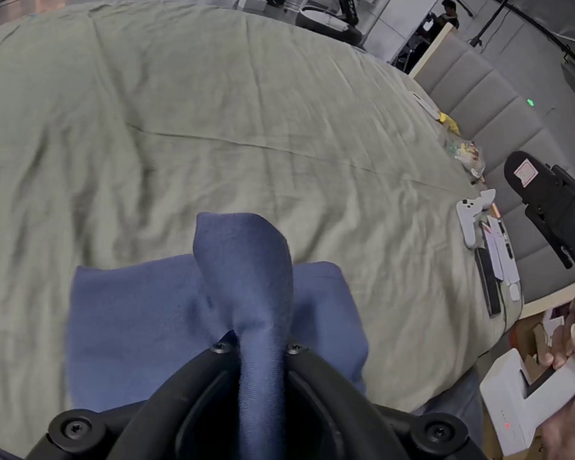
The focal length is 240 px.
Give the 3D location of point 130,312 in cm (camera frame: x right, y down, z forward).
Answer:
(-11.7, 6.4, 15.1)

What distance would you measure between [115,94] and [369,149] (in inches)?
17.41

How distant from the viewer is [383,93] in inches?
25.17

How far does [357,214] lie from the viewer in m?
0.331

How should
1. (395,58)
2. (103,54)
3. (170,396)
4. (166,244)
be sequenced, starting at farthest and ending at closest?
(395,58) > (103,54) > (166,244) > (170,396)

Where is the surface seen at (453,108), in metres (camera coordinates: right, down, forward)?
(0.720, -0.505, 0.796)

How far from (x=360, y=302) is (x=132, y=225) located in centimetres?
25.9

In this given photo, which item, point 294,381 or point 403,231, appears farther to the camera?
point 403,231

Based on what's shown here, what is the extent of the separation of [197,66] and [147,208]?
312 mm

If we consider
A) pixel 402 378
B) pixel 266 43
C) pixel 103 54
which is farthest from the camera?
pixel 266 43

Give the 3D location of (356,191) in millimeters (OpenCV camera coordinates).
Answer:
(104, -56, 352)

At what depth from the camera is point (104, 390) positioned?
0.374 feet

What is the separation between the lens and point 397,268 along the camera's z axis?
321 millimetres

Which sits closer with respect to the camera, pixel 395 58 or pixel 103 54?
pixel 103 54

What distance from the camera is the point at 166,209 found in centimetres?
22.0

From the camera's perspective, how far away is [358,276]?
0.933ft

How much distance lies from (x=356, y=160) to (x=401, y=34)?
9.253 ft

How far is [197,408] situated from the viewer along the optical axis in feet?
0.181

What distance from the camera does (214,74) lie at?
356 mm

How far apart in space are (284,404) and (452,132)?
105.2cm

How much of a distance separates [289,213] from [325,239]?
54mm

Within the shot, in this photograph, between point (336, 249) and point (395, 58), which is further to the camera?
point (395, 58)

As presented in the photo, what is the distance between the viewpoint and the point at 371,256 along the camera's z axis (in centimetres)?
30.8
